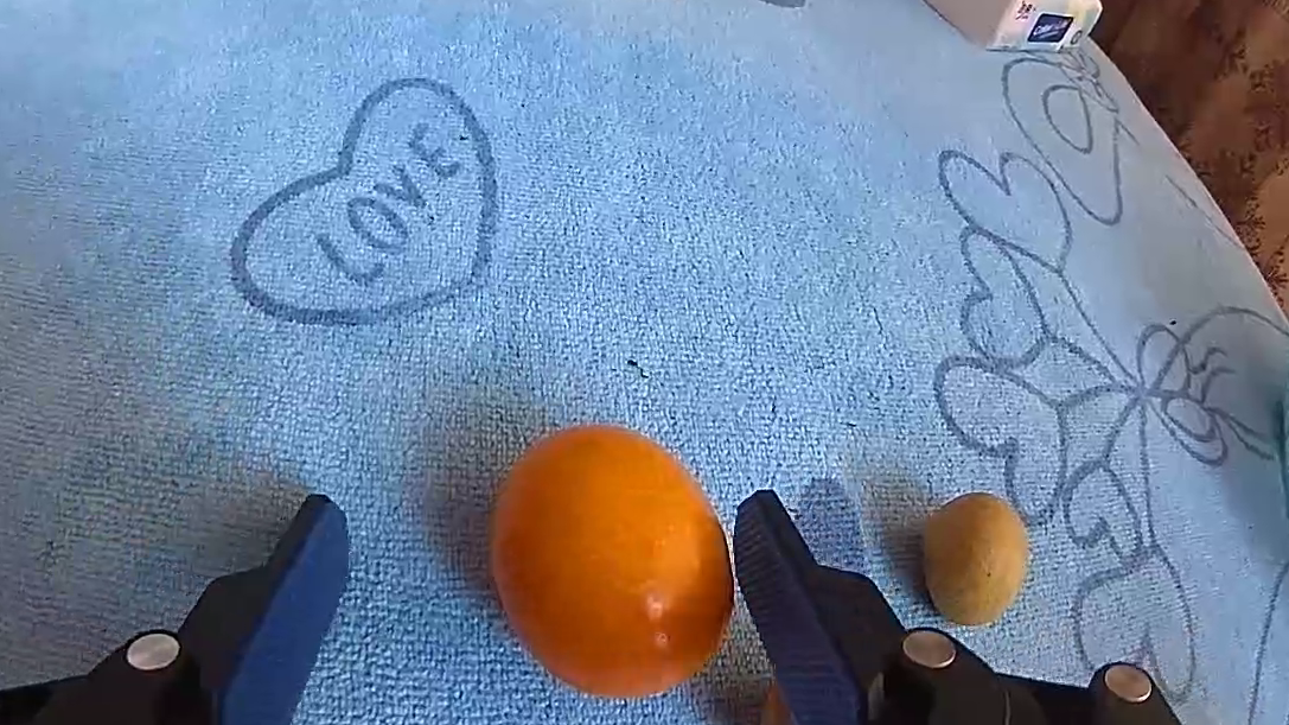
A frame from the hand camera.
- The small brown fruit seen at (976, 559) would end up on which side, left or right, if the picture were turned through 180°?
A) right B) left
- B) left
- If the orange seen at (606, 559) slid into the small brown fruit seen at (976, 559), which way would the small brown fruit seen at (976, 559) get knocked from the camera's view, right or left?
A) right B) left
- A) right
